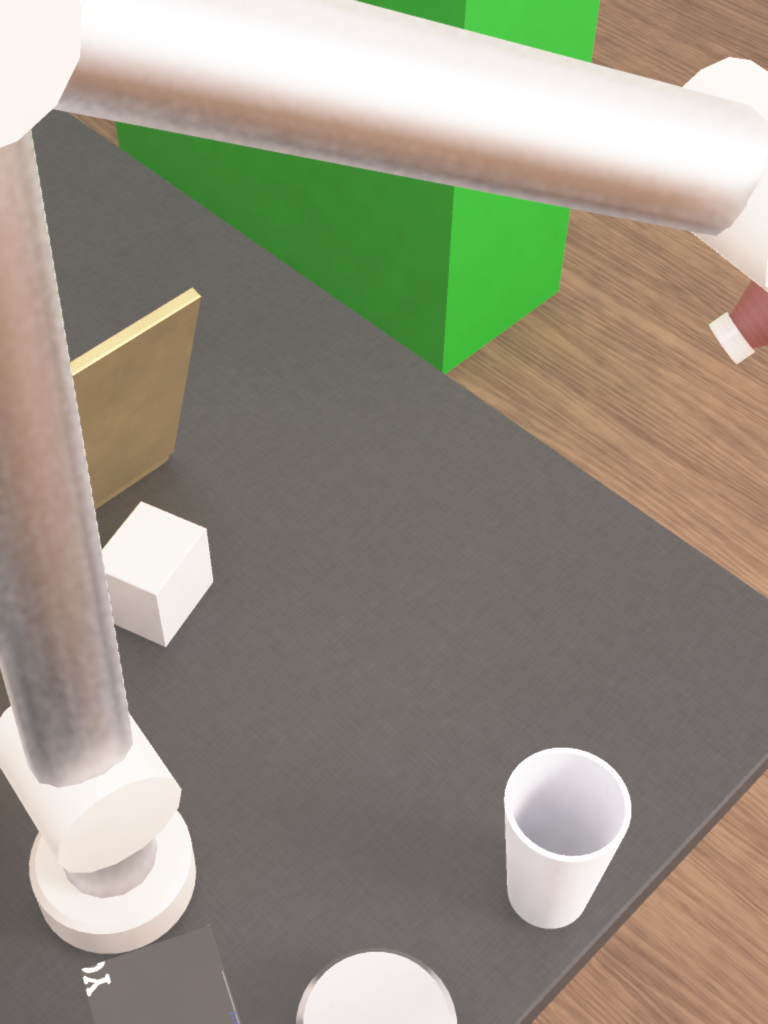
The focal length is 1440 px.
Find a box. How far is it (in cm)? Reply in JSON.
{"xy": [156, 572], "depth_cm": 91.0}
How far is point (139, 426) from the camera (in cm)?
96.1
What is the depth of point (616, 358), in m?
2.016
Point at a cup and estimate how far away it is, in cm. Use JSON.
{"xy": [565, 823], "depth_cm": 82.4}
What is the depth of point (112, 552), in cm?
92.0
